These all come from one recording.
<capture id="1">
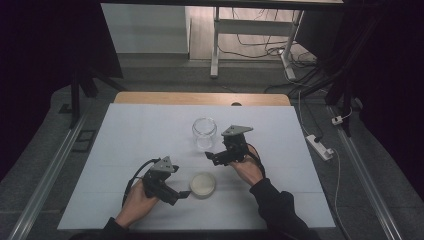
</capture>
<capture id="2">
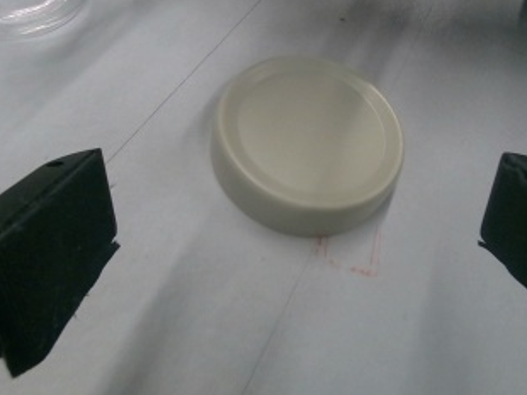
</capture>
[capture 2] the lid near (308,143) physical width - 7.9 centimeters
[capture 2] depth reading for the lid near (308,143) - 15.2 centimeters
